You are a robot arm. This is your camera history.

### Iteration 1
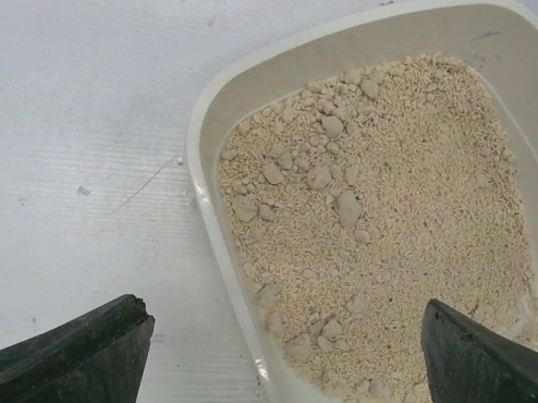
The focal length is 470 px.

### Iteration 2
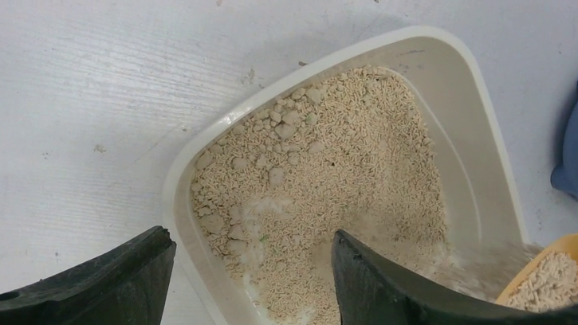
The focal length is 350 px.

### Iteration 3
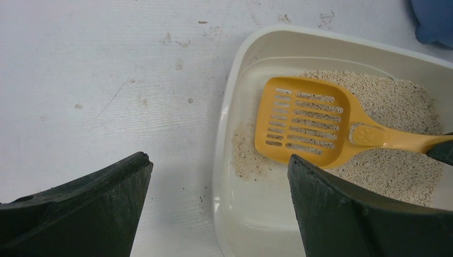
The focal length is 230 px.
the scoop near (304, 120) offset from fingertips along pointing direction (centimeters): 11
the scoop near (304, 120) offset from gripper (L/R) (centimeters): right 10
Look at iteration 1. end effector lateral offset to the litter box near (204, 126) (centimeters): left 5
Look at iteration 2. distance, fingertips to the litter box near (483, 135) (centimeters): 26
